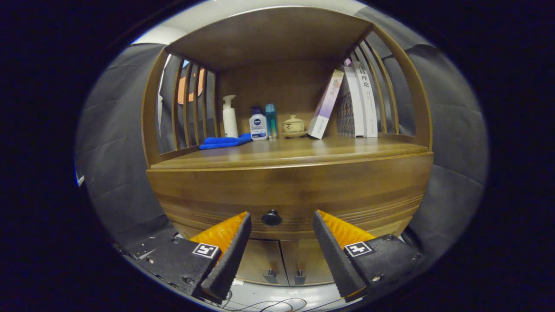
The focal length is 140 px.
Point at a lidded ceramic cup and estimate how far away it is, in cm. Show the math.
Position in the image: (293, 125)
Opposite edges: (281, 128), (304, 124)
Size in pixels = sqrt((304 - 281)**2 + (128 - 124)**2) = 23 px
Real size ~ 7.3 cm
Distance = focal length * real size / size in pixels = 140 * 7.3 / 23 = 44.4 cm
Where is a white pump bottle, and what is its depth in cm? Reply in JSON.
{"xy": [230, 117], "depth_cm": 43.1}
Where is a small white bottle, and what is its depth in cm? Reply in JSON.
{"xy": [258, 124], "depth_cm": 46.2}
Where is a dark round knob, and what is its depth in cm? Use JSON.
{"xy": [271, 217], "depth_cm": 15.1}
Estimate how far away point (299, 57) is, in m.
0.400
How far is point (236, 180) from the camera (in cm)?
16.3
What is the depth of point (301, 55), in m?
0.380
